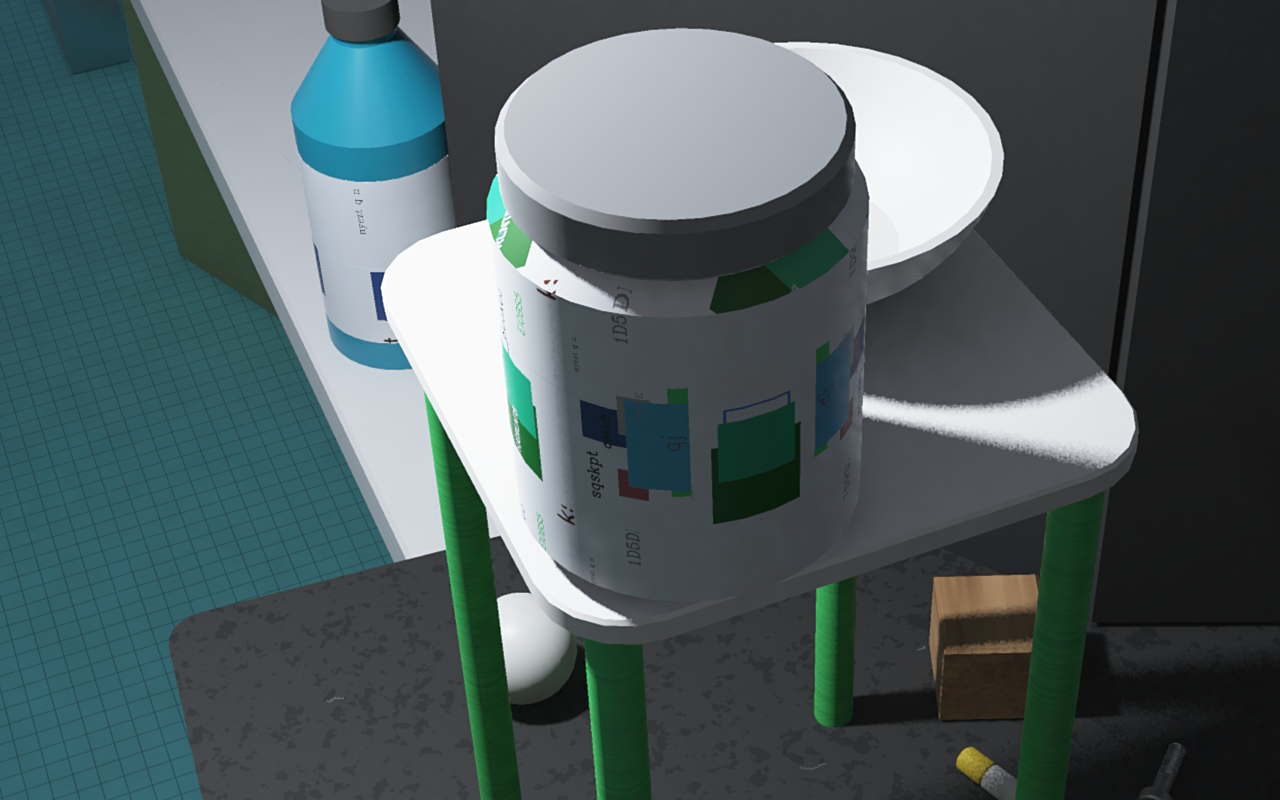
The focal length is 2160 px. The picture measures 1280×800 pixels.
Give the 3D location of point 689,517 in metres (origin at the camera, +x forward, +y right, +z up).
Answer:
(0.462, 0.011, -0.025)

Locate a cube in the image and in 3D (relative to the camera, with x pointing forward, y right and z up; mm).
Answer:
(982, 644), at (746, 118, -84)

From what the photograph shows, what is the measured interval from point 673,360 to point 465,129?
44.2 centimetres

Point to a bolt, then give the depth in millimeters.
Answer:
(1165, 775), 736 millimeters

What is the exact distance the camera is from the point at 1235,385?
721 mm

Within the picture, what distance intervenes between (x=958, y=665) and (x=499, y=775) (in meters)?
0.164

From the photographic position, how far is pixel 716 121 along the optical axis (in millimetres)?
442

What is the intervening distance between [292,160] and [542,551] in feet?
1.952

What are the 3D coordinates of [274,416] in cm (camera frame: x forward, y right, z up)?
(214.4, -36.2, -1.6)

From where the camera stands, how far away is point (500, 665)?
26.85 inches

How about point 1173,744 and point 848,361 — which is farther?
point 1173,744

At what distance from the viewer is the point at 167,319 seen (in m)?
2.269

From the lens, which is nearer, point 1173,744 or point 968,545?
point 1173,744

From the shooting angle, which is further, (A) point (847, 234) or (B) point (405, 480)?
(B) point (405, 480)

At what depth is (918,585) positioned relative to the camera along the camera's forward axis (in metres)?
0.820

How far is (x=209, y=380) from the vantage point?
2.190m

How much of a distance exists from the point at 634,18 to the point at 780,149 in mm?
347

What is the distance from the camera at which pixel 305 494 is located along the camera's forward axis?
2.056 m

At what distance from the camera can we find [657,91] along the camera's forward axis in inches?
17.76
